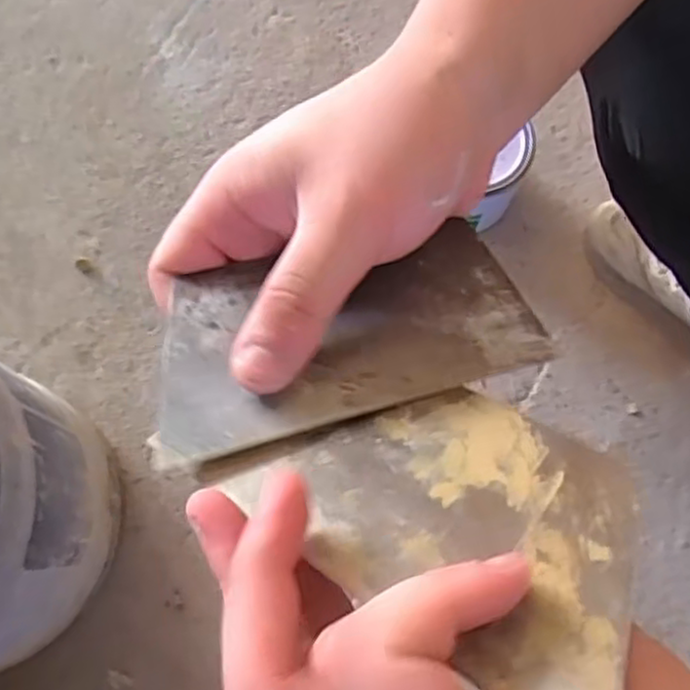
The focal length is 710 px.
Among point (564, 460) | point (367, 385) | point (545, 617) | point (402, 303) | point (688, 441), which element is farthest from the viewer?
point (688, 441)

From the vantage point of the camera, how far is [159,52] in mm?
850

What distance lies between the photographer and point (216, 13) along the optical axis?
88.3 centimetres

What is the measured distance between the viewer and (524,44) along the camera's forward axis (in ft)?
0.840

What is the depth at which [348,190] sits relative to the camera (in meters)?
0.212

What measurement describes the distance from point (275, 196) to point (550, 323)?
0.586 meters

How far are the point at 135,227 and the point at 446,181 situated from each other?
0.610 m

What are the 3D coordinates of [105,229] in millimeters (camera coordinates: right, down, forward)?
(-260, -125, 767)

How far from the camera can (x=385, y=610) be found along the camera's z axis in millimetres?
149

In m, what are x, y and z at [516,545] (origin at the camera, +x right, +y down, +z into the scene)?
(0.043, 0.050, 0.178)

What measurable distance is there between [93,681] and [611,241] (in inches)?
25.78

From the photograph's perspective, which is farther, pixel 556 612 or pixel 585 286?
pixel 585 286

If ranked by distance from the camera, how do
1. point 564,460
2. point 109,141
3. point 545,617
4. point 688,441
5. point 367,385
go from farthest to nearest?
1. point 109,141
2. point 688,441
3. point 367,385
4. point 564,460
5. point 545,617

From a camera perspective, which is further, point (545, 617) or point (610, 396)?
point (610, 396)

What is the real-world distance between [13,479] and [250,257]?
0.804ft

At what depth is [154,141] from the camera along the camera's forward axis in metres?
0.812

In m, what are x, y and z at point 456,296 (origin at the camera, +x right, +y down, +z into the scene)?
(0.039, -0.017, 0.246)

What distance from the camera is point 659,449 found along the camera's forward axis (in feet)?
2.365

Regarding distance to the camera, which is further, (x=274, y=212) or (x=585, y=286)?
(x=585, y=286)

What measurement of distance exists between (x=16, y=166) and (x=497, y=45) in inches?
27.53

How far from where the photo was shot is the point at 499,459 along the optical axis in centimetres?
19.8

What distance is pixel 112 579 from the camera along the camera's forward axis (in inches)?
25.84

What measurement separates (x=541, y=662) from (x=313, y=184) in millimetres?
144
